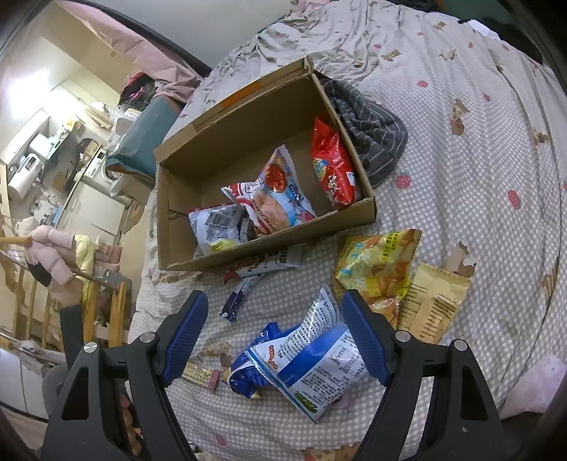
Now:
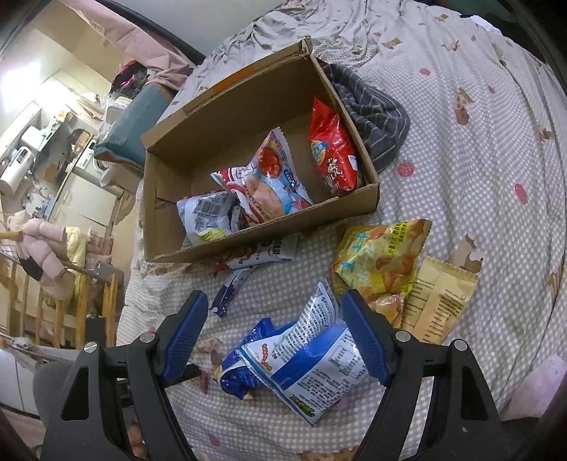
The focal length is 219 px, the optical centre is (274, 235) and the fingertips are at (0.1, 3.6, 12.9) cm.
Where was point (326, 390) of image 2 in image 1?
[327, 387]
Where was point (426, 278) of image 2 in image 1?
[420, 283]
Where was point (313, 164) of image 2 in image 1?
[316, 179]
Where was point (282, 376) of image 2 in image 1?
[287, 373]
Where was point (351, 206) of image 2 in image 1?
[350, 218]
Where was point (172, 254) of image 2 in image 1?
[184, 262]
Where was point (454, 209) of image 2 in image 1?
[447, 217]
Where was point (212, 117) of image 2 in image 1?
[221, 134]
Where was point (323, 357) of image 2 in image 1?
[325, 355]
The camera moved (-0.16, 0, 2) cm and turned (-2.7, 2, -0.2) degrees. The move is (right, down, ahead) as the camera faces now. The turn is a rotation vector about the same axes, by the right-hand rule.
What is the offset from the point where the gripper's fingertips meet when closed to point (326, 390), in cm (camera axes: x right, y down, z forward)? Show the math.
Match in image 1: (327, 387)
Lens distortion: noticeable, but triangulation still works here
Corrected for the turn = (327, 387) rotated by (2.7, -2, 0.2) degrees = (317, 371)
Disparity in y = 371 - 390 = -19 px
Pixels from centre = 371 - 235 = 136 px
Depth = (focal length × move down - pixels from centre × move ahead) / disparity = (219 × 0 - 136 × 2) / (-19) = (0 - 272) / (-19) = -272 / (-19) = 14.3 cm
Right of the camera ≈ 4.3 cm
Down from the camera ≈ 12.7 cm
Offset = (right, down, depth) - fingertips = (4.3, 12.7, 14.3) - (0.1, 3.6, 12.9) = (4.2, 9.1, 1.4) cm
Between the fingers? no
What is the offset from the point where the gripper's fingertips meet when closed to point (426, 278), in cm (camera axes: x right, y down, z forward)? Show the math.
Match in image 1: (420, 283)
Lens distortion: too large to triangulate
Estimated depth ≈ 15.5 cm
Right of the camera ≈ 13.2 cm
Down from the camera ≈ 3.8 cm
Offset = (right, down, depth) - fingertips = (13.2, 3.8, 15.5) - (0.1, 3.6, 12.9) = (13.1, 0.2, 2.6) cm
Between the fingers? no
